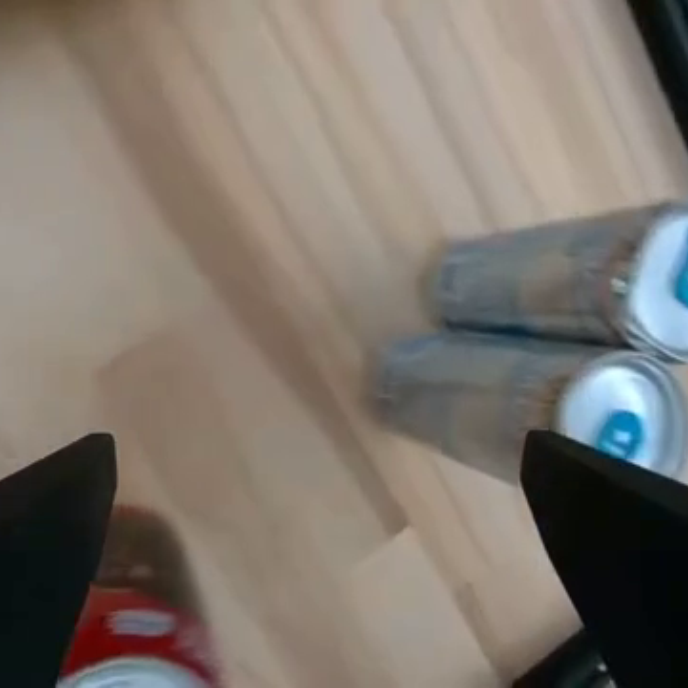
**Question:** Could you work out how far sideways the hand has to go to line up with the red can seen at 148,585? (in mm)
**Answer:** 69 mm left.

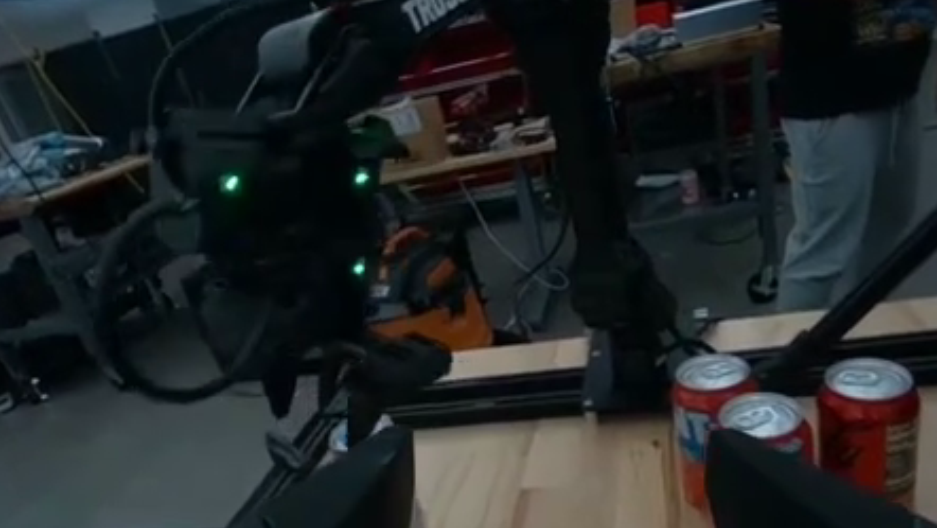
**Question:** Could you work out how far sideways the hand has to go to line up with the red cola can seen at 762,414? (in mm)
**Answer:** 161 mm right.

